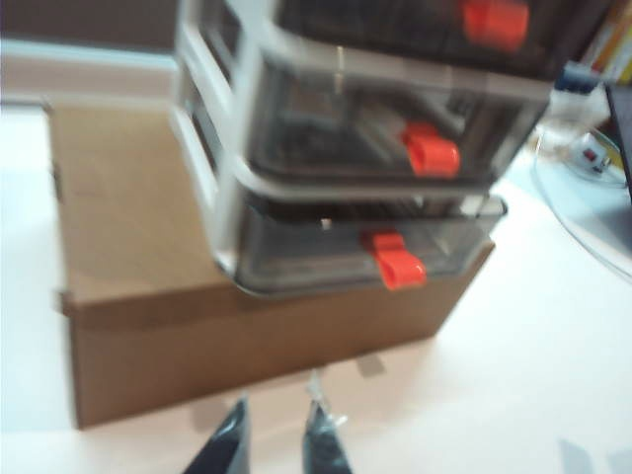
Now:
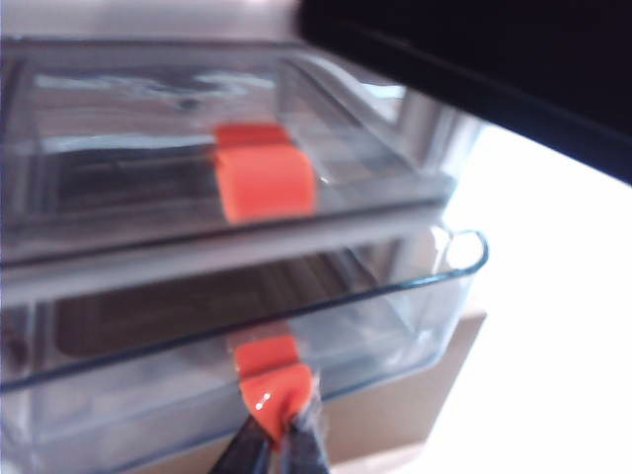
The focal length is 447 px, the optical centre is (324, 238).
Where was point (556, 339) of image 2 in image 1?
[501, 272]
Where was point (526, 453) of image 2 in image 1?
[496, 341]
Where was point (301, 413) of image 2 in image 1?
moved
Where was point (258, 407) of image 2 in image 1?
moved
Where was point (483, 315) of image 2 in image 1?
[493, 246]
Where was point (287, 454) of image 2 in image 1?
on the gripper
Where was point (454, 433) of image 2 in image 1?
[451, 330]
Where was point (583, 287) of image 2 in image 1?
[512, 238]
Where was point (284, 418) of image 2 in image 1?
moved
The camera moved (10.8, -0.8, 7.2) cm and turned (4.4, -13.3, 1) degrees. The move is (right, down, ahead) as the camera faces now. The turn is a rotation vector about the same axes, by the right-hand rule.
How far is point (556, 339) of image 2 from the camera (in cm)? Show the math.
In image 1: (501, 272)
Lens distortion: small
Corrected for the turn = (501, 272) rotated by (-4.4, 13.3, -1) degrees = (639, 309)
Parallax in x = 639 − 556 = 83 px
Pixels from centre = 639 − 324 = 315 px
Depth = (focal length × move right − pixels from centre × move ahead) ÷ parallax = (447 × 10.8 − 315 × 7.2) ÷ 83 = (4827.6 − 2268) ÷ 83 = 2559.6 ÷ 83 = 30.8 cm
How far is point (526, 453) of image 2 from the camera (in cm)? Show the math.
In image 1: (496, 341)
Lens distortion: small
Corrected for the turn = (496, 341) rotated by (-4.4, 13.3, -1) degrees = (638, 390)
Parallax in x = 638 − 526 = 112 px
Pixels from centre = 638 − 324 = 314 px
Depth = (focal length × move right − pixels from centre × move ahead) ÷ parallax = (447 × 10.8 − 314 × 7.2) ÷ 112 = (4827.6 − 2260.8) ÷ 112 = 2566.8 ÷ 112 = 22.9 cm
